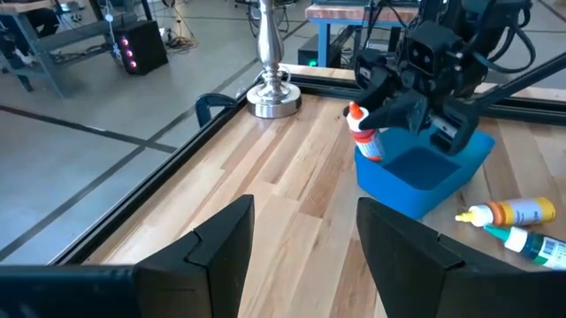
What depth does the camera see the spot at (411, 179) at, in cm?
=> 47.0
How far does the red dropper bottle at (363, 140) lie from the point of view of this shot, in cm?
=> 37.9
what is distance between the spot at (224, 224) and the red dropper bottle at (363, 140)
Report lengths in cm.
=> 32.7
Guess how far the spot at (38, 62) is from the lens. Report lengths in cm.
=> 280.2
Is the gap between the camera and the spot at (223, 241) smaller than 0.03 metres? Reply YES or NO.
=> NO
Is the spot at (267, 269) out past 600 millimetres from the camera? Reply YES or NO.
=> NO
